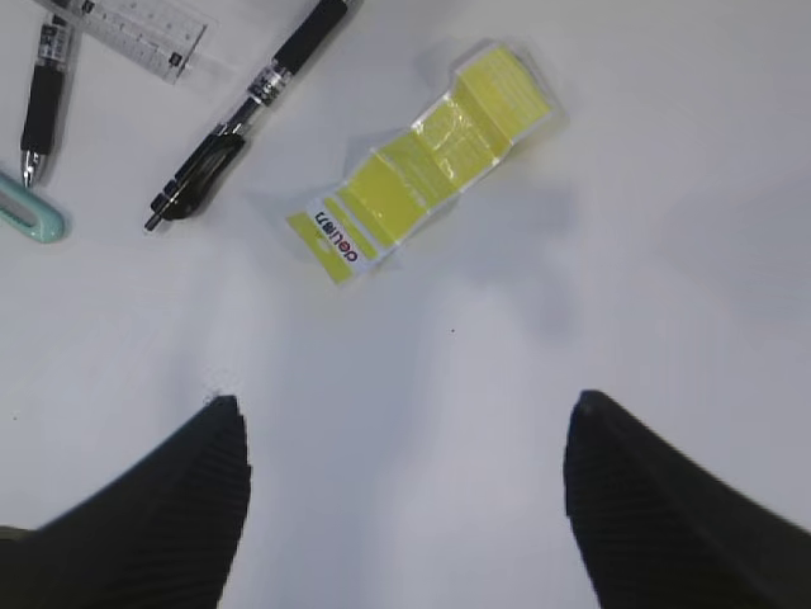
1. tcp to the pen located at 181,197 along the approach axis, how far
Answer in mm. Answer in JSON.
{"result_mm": 167}
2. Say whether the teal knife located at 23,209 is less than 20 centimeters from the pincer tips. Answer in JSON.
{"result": false}
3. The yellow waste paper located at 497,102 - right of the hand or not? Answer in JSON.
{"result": true}
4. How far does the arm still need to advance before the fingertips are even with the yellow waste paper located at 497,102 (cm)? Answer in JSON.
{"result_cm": 15.6}
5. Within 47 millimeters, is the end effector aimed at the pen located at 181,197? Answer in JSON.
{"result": false}
